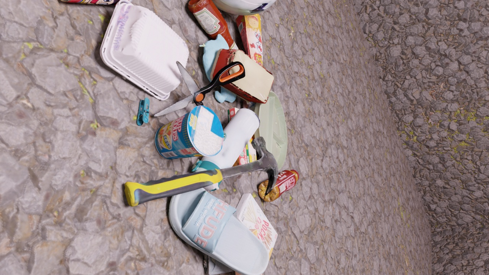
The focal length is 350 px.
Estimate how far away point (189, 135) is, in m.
0.629
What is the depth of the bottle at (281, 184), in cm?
99.4
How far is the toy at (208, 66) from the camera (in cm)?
87.9
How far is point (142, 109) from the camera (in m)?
0.657
